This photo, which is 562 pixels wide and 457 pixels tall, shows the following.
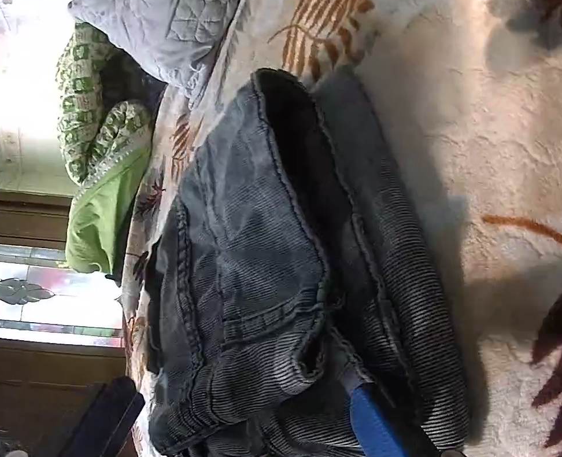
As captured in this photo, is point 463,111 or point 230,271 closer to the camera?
point 463,111

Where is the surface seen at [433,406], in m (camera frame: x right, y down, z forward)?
(0.055, 0.058, 0.104)

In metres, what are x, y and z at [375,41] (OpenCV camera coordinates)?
(0.055, -0.105, 0.175)

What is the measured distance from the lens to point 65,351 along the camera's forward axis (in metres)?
0.936

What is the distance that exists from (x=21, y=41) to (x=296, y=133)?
1.048m

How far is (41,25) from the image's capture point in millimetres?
708

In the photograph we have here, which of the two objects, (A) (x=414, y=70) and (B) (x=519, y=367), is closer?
(B) (x=519, y=367)

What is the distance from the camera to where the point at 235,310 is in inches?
6.32

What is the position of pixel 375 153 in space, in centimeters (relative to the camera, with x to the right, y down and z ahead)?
(4.3, -3.5, 15.4)

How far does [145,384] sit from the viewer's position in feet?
1.695

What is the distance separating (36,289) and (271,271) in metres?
1.200

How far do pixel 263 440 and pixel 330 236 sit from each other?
9.6 cm

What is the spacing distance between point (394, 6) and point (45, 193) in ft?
4.601

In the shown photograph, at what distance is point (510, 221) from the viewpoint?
0.333ft

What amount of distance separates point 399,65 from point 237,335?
0.154 metres

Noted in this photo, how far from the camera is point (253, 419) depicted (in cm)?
14.2

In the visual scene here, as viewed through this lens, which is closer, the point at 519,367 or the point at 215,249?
the point at 519,367

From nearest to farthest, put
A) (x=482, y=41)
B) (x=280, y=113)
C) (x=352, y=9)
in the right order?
1. (x=482, y=41)
2. (x=280, y=113)
3. (x=352, y=9)

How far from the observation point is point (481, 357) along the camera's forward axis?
0.336 ft

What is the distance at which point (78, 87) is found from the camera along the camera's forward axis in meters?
0.612

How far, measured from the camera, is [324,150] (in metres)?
0.166

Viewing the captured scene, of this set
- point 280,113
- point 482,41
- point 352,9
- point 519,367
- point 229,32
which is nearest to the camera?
point 519,367

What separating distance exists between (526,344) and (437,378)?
0.034 meters
